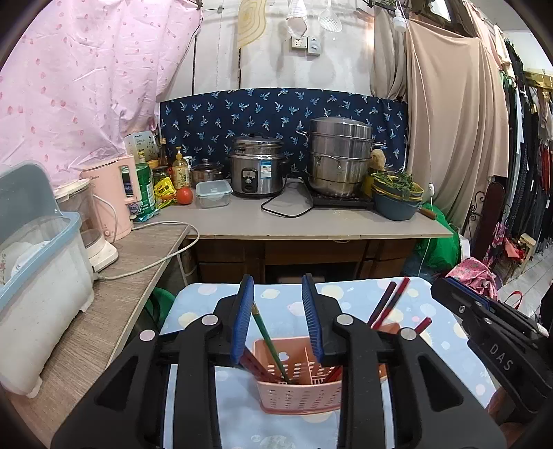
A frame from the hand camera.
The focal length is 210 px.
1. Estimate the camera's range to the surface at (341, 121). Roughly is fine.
733 mm
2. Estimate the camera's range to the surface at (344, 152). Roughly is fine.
768 mm
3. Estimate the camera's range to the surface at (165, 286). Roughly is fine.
694 mm
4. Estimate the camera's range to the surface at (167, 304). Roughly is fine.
634 mm
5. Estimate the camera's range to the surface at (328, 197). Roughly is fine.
872 mm
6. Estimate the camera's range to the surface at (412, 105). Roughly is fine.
871 mm
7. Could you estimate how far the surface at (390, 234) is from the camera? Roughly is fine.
692 mm
